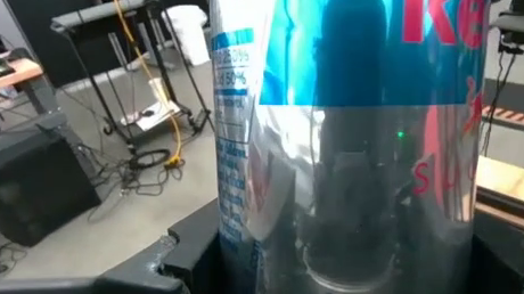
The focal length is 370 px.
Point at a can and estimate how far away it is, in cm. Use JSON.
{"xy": [350, 18], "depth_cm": 6.2}
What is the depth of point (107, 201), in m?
2.36
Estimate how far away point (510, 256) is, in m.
0.07
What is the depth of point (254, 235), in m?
0.07
